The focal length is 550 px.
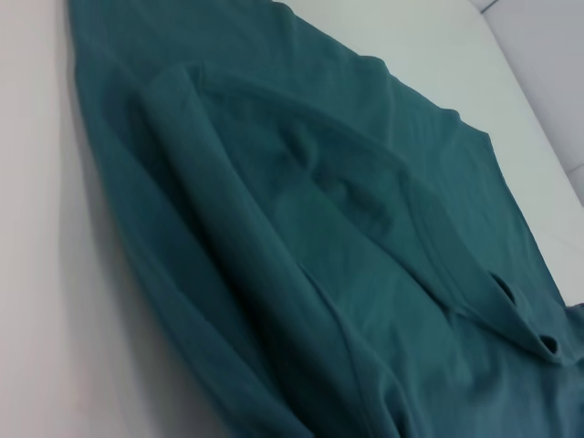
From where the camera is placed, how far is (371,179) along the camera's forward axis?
39.9 centimetres

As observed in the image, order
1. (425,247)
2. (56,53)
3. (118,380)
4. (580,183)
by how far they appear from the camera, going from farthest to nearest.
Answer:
(580,183), (425,247), (56,53), (118,380)

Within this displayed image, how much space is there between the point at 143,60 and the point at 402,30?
0.469m

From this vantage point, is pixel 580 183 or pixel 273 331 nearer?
pixel 273 331

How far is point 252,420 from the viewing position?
23.2 cm

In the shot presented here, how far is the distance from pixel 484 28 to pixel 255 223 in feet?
3.104

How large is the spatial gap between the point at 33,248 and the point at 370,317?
7.62 inches

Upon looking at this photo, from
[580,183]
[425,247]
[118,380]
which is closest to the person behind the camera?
[118,380]

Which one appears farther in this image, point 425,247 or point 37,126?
point 425,247

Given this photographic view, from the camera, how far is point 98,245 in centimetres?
22.7

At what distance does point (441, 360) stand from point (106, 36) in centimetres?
27.5

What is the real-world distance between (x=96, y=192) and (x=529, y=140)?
31.12 inches

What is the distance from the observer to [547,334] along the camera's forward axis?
49.2 centimetres

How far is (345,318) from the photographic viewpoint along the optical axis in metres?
0.297

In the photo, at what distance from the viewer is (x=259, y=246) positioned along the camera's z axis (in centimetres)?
27.6

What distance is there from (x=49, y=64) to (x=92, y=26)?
0.046 m

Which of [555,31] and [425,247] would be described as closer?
[425,247]

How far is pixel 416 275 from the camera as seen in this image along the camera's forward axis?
384mm

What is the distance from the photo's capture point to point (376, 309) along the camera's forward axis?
337mm

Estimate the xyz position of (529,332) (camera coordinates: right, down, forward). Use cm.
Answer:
(19.2, 8.7, 44.3)

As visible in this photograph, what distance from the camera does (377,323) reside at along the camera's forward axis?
12.98 inches

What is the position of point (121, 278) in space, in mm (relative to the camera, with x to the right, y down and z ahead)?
(-67, 23, 227)

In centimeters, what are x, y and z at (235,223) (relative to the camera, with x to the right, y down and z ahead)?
(-2.5, 0.0, 27.8)
